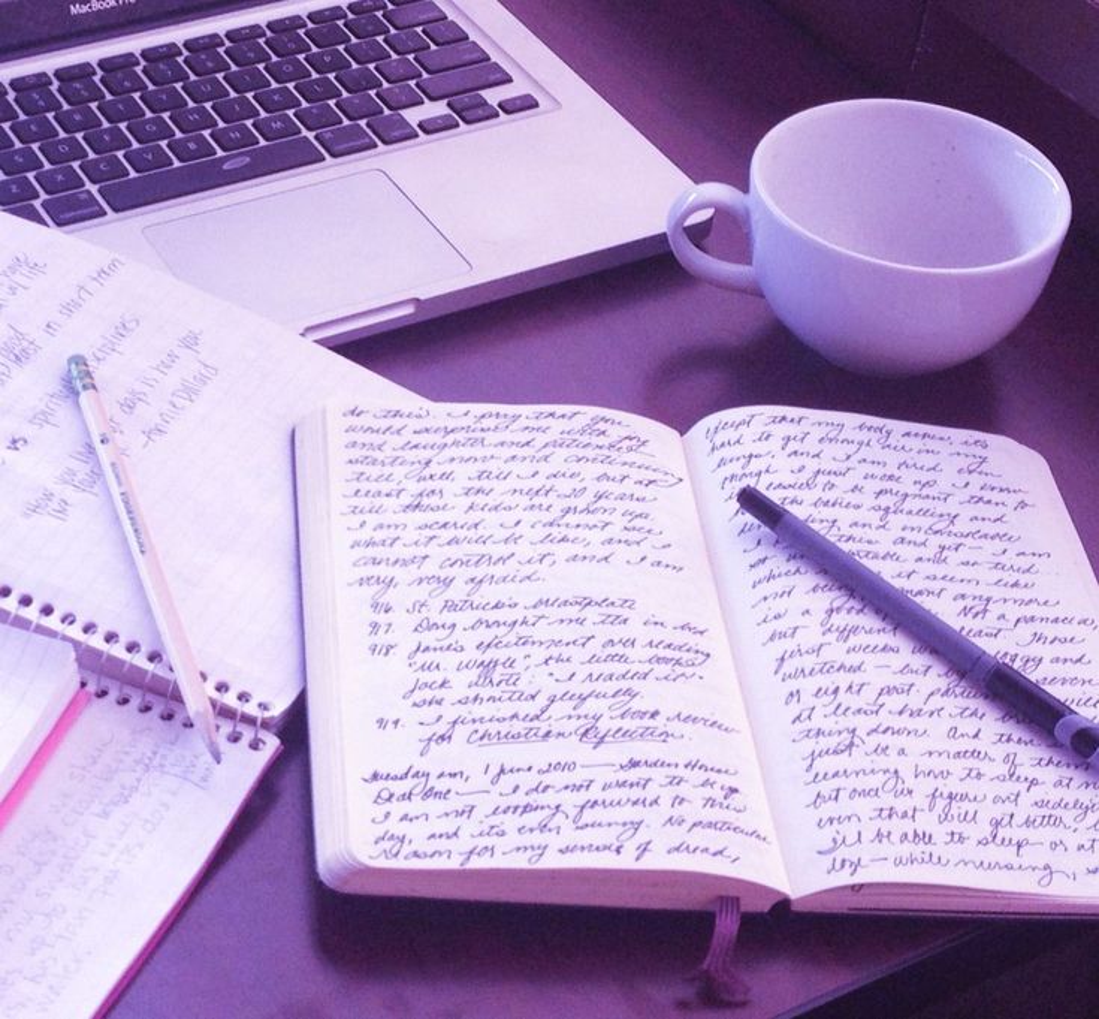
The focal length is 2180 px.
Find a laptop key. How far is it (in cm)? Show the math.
Pixel: (208, 175)
Opposite edges: (103, 199), (316, 148)
Span in the image = sqrt((316 - 103)^2 + (199 - 148)^2) = 219 px
Real span: about 8.4 cm
Distance from the camera = focal length * real span / span in the image = 2180 * 8.4 / 219 = 83.6 cm
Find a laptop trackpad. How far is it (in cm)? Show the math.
Pixel: (310, 249)
Opposite edges: (157, 252), (450, 246)
Span in the image = sqrt((450 - 157)^2 + (252 - 246)^2) = 293 px
Real span: about 10.9 cm
Distance from the camera = focal length * real span / span in the image = 2180 * 10.9 / 293 = 81.1 cm
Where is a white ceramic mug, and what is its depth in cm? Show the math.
Pixel: (888, 231)
Opposite edges: (667, 228), (1062, 237)
Span in the image = sqrt((1062 - 667)^2 + (237 - 228)^2) = 395 px
Real span: about 14.5 cm
Distance from the camera = focal length * real span / span in the image = 2180 * 14.5 / 395 = 80.0 cm
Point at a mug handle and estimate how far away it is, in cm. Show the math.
Pixel: (702, 258)
Opposite edges: (694, 186), (728, 289)
Span in the image = sqrt((728 - 694)^2 + (289 - 186)^2) = 108 px
Real span: about 4.0 cm
Distance from the camera = focal length * real span / span in the image = 2180 * 4.0 / 108 = 80.7 cm
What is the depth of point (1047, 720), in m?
0.670
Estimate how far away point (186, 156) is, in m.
0.844
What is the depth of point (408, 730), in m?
0.649
